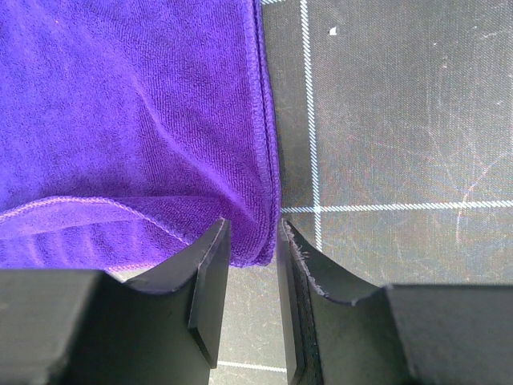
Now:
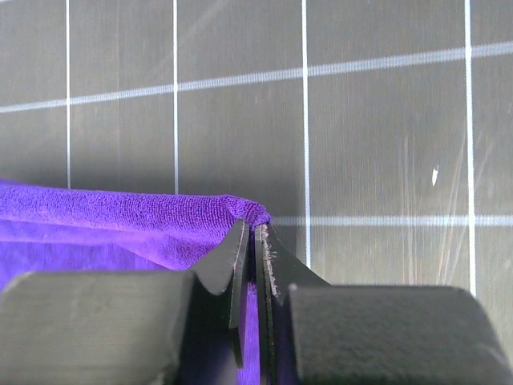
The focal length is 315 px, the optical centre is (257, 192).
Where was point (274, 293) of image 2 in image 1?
on the gripper
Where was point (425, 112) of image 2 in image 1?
out of view
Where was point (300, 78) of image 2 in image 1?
out of view
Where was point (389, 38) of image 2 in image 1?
out of view
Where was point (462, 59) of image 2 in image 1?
out of view
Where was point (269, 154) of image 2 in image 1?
out of view
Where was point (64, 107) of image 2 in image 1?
out of view
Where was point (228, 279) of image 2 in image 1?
on the gripper
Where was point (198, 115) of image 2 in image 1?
out of view
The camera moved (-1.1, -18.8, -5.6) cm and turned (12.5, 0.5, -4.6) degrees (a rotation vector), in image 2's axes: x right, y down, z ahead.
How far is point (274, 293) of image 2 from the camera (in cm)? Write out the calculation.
Match in image 1: it moves with the camera, so can't triangulate
Depth ≈ 6.6 cm
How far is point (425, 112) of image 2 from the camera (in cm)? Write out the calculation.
Match in image 1: out of view, so can't triangulate
Depth ≈ 20.6 cm
